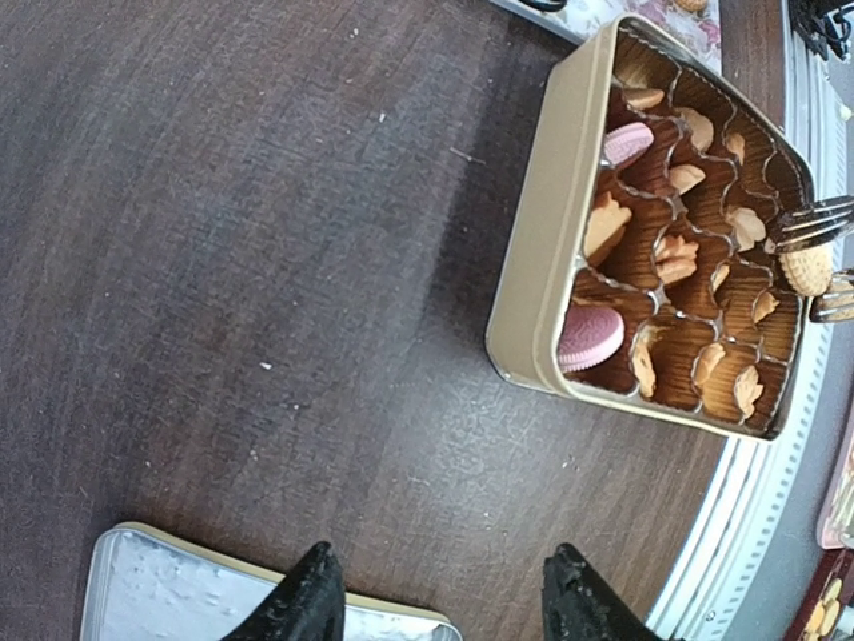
If the gripper is at the image centre, which way, left or right, must it move in the image to get away from the round ridged cookie at (807, 267)?
left
To line the pink cookie at (594, 330) up vertically with the round ridged cookie at (807, 267) in the picture, must the pink cookie at (594, 330) slide to the right?
yes
Once the photo is flipped left to right, which side of the frame holds the pink cookie at (594, 330), right or left?
left
